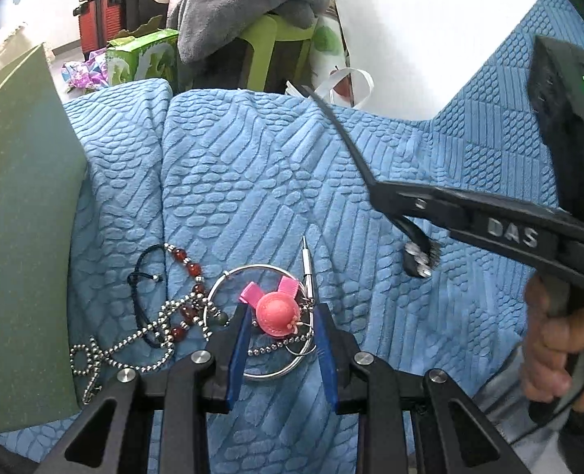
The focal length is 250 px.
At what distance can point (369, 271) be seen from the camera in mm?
175

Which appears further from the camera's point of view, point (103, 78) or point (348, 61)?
point (103, 78)

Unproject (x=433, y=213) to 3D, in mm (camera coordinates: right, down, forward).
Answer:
(64, -11, 101)

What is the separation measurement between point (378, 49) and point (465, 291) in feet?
1.860

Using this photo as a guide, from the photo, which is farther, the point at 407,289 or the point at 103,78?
the point at 103,78

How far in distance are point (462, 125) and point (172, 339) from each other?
0.403 metres

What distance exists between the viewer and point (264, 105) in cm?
22.9

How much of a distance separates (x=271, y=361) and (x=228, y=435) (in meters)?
0.050

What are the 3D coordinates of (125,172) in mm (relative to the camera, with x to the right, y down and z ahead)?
(-121, -49, 150)

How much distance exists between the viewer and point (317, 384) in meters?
0.126

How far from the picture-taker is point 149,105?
0.598 ft

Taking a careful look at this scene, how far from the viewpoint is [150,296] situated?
0.394 ft

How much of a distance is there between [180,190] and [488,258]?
33.5 cm

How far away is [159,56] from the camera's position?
44.6cm

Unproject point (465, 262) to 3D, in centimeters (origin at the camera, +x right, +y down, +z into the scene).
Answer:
(18.9, 2.5, 22.5)

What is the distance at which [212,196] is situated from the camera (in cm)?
16.2

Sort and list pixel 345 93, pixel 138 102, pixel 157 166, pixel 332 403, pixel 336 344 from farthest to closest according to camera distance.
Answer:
pixel 345 93
pixel 138 102
pixel 157 166
pixel 336 344
pixel 332 403

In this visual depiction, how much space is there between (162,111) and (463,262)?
332 mm

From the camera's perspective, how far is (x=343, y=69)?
16.14 inches

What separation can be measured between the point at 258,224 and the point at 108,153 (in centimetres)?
13.7

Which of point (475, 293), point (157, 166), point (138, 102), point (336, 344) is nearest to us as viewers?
point (336, 344)

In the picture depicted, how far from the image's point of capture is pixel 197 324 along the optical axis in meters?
0.121

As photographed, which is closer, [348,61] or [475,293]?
[475,293]
